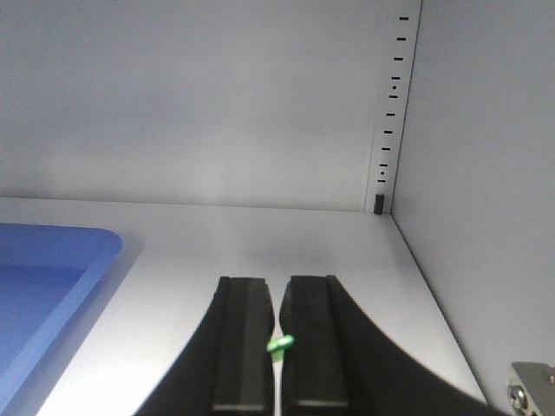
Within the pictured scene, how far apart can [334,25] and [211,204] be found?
0.839 ft

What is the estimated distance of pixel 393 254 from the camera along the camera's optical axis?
1.442 feet

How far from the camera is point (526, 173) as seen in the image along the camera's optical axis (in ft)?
0.824

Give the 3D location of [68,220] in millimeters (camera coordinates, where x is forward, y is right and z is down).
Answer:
(486, -234, 30)

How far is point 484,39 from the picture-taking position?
0.312 m

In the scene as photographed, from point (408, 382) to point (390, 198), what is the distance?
1.519ft

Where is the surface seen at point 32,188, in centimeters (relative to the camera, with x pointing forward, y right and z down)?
(54.2, -30.7, -0.7)

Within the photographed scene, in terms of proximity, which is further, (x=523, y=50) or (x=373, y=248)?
(x=373, y=248)

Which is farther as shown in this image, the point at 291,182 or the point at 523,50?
the point at 291,182

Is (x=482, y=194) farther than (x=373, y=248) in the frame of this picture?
No

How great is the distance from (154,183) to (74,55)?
0.548 ft

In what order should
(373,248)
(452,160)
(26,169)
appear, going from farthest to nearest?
1. (26,169)
2. (373,248)
3. (452,160)

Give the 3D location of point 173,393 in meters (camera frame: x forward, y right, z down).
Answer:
(0.068, -0.017, 0.032)

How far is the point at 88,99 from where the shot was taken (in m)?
0.495

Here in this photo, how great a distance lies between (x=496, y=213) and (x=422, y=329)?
4.32 inches

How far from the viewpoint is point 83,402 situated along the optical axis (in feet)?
0.859

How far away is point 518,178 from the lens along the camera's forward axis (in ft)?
0.852

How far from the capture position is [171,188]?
1.767 feet

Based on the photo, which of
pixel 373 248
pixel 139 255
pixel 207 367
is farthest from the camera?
pixel 373 248

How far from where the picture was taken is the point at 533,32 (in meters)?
0.248

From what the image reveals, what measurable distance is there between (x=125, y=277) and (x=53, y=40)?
278mm

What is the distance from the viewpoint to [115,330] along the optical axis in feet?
1.051

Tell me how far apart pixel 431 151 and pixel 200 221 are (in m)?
0.260
